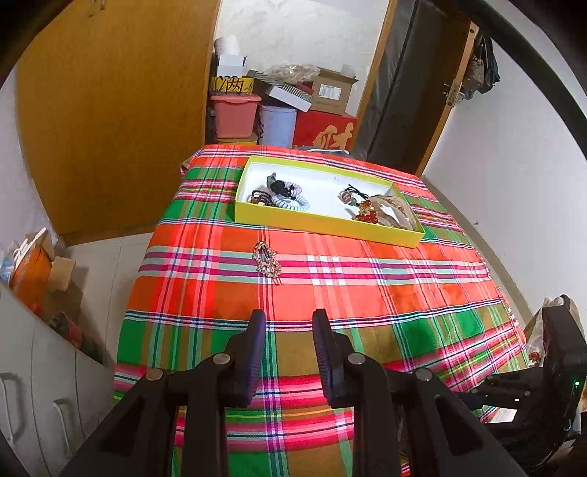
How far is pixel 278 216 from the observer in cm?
27.7

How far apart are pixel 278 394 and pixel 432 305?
223 mm

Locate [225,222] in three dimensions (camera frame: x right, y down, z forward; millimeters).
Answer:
(-84, -43, 279)

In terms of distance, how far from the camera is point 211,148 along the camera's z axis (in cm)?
43.4

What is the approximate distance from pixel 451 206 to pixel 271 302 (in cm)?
207.5

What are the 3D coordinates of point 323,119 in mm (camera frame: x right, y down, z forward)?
(181, -761, 1078)

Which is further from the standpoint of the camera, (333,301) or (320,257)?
(320,257)

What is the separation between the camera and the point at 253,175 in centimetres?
37.0

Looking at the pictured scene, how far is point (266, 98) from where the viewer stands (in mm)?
870

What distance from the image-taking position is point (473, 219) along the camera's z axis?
1.409 meters

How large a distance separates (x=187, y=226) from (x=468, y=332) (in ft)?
1.324

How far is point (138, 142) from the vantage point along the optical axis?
0.565 meters

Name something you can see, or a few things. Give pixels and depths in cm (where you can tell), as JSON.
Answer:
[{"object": "wooden wardrobe", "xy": [110, 110]}, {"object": "yellow tray", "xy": [323, 225], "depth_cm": 28.8}, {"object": "plaid cloth", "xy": [330, 294], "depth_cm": 23.7}]

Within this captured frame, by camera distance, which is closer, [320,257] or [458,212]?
[320,257]

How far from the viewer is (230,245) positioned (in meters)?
0.256

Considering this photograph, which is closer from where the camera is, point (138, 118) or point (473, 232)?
point (138, 118)

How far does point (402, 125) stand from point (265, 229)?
2105 mm

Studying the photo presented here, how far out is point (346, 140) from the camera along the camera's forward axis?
4.047 ft
